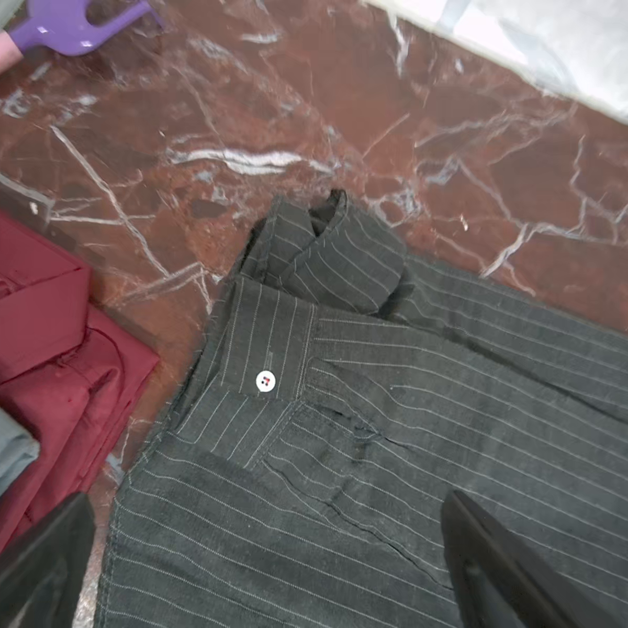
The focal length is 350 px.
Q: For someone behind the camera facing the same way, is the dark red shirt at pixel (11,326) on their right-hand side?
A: no
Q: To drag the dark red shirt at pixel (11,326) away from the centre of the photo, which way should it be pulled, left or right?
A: left
